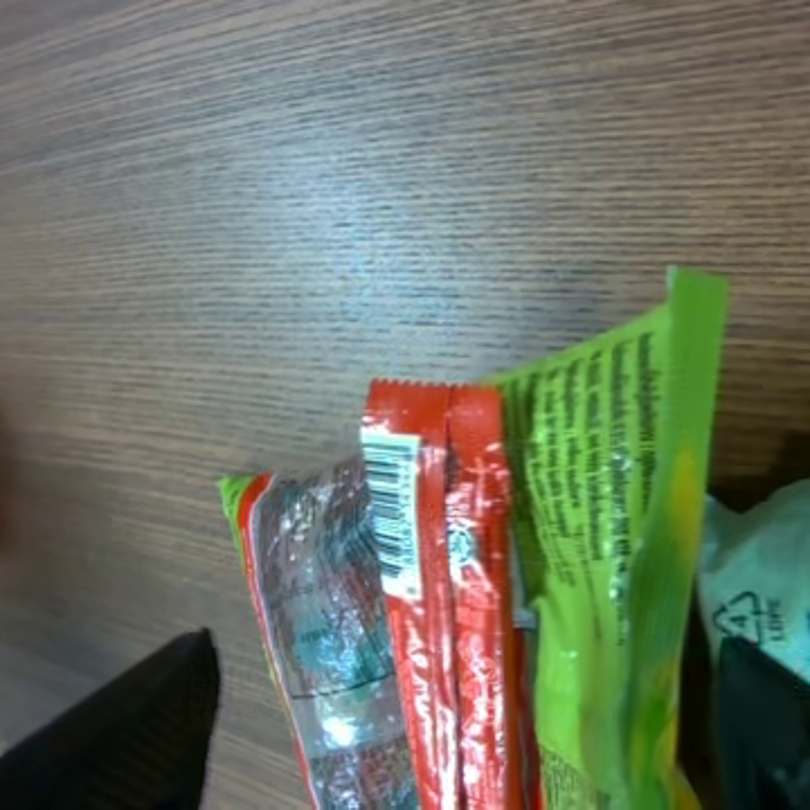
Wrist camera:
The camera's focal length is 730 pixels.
Looking down the gripper's axis, how far ahead of the tips is the long red snack packet seen at (437, 471), in inches? Roughly is fine.
2 in

distance from fingertips to the green snack bag seen at (613, 401), in inches? Roughly is fine.
2 in

